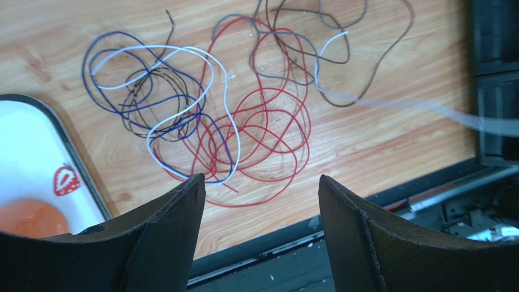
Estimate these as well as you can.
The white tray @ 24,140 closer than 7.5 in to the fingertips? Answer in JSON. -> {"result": false}
